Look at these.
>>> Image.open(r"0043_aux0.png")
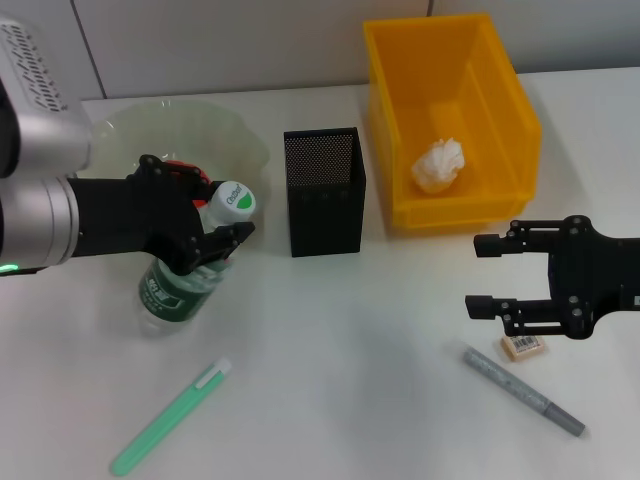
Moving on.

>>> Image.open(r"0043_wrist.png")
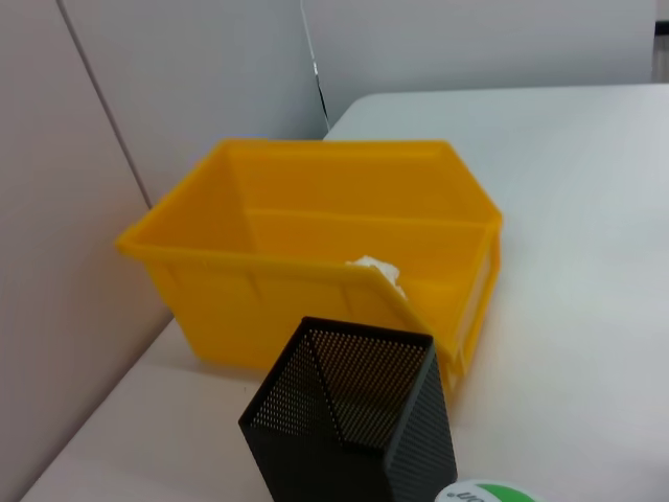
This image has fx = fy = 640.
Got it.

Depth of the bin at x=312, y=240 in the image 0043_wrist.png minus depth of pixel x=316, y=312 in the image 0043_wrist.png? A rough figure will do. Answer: 13 centimetres.
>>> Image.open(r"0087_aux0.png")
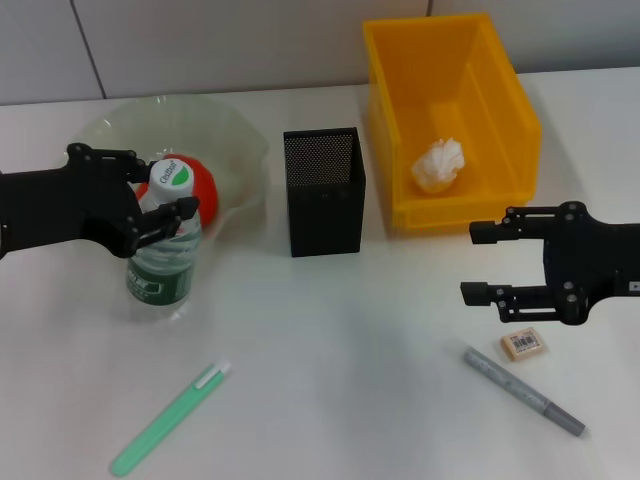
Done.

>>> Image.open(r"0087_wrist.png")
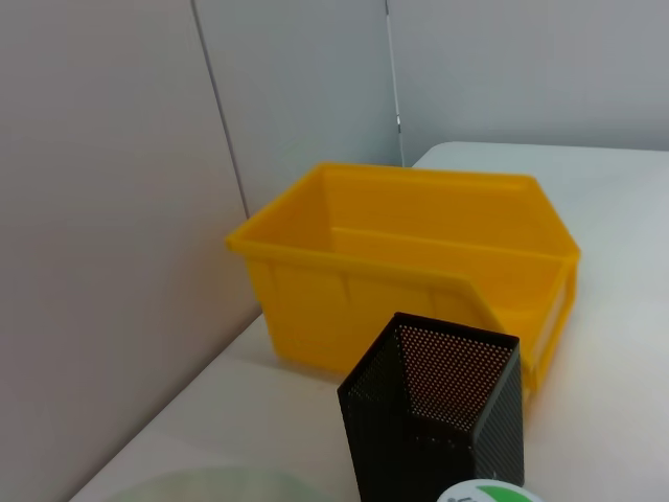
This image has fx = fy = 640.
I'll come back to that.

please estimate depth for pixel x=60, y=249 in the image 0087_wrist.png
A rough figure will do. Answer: 40 centimetres.
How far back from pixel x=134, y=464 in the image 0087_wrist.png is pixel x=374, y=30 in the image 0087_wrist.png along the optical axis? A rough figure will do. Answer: 35 centimetres.
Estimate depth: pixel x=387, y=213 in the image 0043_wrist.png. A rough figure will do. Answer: 47 centimetres.
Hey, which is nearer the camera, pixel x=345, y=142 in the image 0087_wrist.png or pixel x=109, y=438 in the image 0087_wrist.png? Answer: Pixel x=109, y=438 in the image 0087_wrist.png.
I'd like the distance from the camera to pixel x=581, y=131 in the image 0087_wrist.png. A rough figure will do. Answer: 81 centimetres.
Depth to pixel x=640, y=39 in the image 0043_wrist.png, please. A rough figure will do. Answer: 71 centimetres.
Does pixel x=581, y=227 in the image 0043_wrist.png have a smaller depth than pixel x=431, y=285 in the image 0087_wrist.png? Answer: No.
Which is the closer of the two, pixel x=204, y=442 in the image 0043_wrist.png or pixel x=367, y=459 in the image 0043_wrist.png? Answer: Pixel x=367, y=459 in the image 0043_wrist.png.
